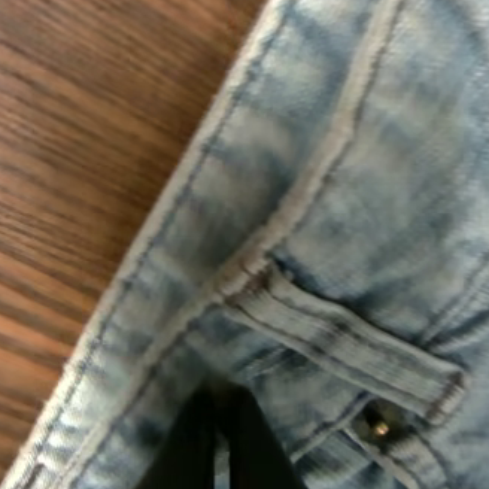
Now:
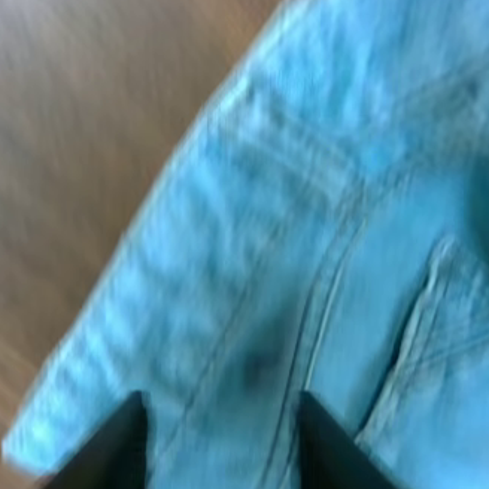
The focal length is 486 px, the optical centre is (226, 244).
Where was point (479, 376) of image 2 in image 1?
out of view
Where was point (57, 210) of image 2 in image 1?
out of view
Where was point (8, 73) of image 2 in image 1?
out of view
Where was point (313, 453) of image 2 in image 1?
on the gripper
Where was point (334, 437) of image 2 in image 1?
on the gripper
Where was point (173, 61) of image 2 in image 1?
out of view
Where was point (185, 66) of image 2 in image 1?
out of view
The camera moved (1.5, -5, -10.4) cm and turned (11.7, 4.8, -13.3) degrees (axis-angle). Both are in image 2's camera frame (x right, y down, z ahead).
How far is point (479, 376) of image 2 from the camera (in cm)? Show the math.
In image 1: out of view, so can't triangulate
Depth ≈ 20.6 cm
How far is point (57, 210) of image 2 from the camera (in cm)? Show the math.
In image 1: out of view, so can't triangulate
Depth ≈ 16.2 cm
